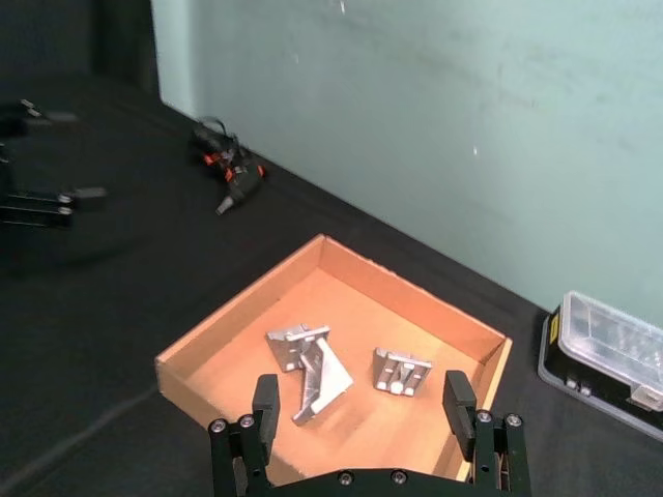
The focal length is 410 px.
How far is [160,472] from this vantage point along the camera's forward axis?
24.8cm

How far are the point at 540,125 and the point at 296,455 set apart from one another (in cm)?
59.2

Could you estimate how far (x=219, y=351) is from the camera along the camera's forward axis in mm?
323

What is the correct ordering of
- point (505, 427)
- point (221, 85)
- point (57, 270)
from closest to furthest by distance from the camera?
point (505, 427) → point (57, 270) → point (221, 85)

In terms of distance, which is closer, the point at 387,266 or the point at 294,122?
the point at 387,266

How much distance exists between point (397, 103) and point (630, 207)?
1.337 feet

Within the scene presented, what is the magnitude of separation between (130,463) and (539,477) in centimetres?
28.5

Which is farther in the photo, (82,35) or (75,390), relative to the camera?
(82,35)

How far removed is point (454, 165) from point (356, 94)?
23.0cm

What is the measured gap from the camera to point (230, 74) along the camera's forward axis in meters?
0.940

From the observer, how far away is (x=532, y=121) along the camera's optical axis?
626mm

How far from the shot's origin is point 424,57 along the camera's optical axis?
2.230 feet

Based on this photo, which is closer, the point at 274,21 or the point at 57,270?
the point at 57,270

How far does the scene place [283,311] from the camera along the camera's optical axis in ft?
1.219

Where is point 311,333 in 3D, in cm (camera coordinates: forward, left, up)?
(30.2, 1.4, -6.3)

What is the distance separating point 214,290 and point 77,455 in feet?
0.537

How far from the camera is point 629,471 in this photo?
32.1cm

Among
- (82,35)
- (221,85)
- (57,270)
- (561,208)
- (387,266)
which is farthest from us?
(221,85)

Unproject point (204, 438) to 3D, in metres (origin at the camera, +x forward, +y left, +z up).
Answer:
(0.270, 0.084, -0.126)

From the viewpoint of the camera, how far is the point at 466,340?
373 mm

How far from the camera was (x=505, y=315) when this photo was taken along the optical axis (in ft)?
1.433

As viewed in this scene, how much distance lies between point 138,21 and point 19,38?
0.228m

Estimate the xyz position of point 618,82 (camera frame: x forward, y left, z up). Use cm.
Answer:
(54.7, -39.0, 22.6)
